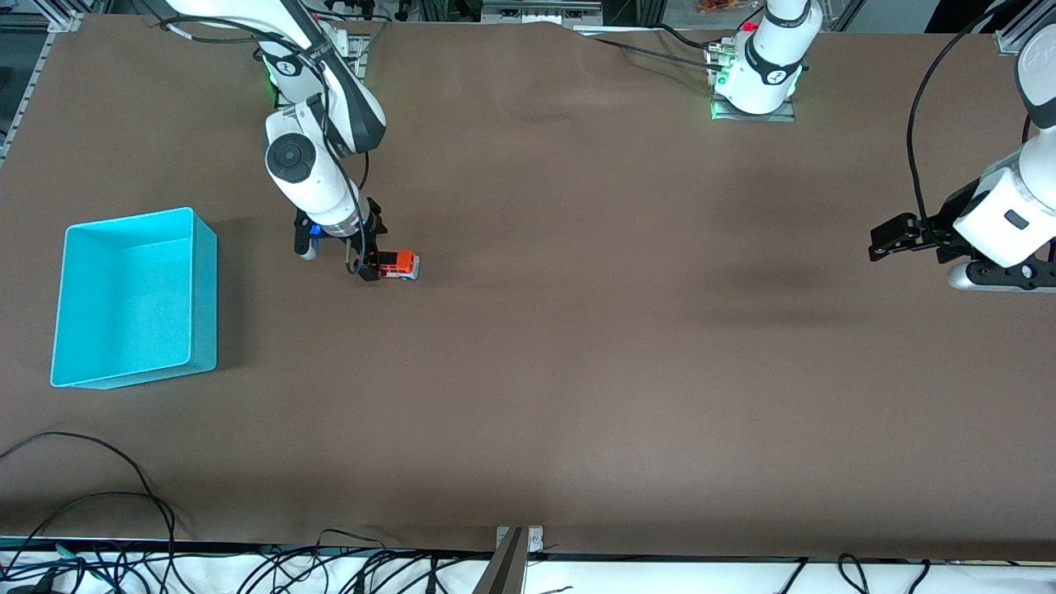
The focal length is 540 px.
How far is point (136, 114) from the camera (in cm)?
125.7
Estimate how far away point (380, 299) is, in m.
1.104
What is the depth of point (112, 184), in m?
1.195
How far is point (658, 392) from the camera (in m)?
1.043
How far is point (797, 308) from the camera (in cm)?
109.8
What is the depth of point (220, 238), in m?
1.152
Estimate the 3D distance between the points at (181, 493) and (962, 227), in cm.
122.8
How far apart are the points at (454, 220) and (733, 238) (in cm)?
59.8
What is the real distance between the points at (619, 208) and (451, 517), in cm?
70.8
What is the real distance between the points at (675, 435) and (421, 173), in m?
0.765
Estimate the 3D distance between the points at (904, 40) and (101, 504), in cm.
200.9
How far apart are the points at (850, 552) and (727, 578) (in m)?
0.226
